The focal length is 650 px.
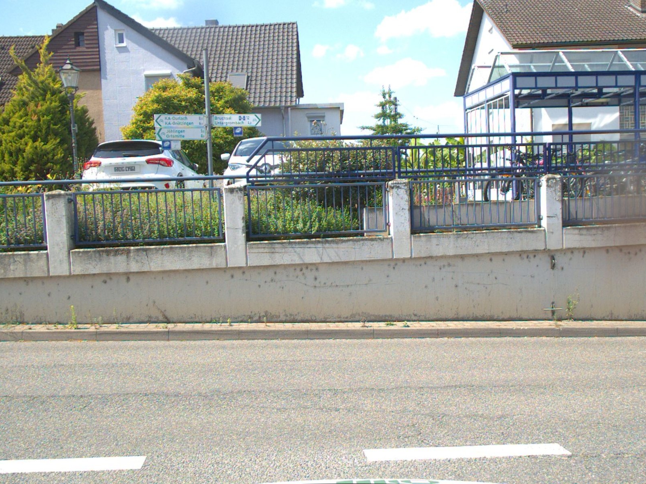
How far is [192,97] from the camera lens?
24.0m

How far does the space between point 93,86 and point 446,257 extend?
23885 millimetres

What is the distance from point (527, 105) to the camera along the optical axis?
15.6m

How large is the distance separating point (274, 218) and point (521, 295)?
13.8 ft

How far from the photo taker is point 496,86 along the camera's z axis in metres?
14.0

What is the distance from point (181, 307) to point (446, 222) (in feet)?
14.3

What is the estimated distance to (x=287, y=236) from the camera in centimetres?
1011

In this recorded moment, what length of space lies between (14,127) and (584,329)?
21.9 metres

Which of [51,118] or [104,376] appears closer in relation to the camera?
[104,376]

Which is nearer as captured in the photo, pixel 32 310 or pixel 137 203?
pixel 32 310

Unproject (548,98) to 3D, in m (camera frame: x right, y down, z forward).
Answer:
(5.12, -3.10, 14.55)

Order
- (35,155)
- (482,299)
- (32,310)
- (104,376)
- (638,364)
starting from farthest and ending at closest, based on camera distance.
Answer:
(35,155), (482,299), (32,310), (638,364), (104,376)

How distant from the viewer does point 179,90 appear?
2410cm

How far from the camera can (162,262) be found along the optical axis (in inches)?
387

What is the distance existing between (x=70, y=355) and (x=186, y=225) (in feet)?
8.72

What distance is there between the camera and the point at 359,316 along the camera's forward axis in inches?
403

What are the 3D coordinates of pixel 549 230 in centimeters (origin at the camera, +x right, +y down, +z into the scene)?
(369, -19, 1047)

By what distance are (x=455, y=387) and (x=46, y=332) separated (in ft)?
19.5

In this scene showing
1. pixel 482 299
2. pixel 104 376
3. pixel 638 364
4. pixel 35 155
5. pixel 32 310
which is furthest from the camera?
pixel 35 155

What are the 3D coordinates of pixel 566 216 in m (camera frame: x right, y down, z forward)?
(4.11, -0.41, 10.83)

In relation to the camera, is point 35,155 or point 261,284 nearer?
point 261,284

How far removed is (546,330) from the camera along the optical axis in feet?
33.2

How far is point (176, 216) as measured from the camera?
1008 centimetres
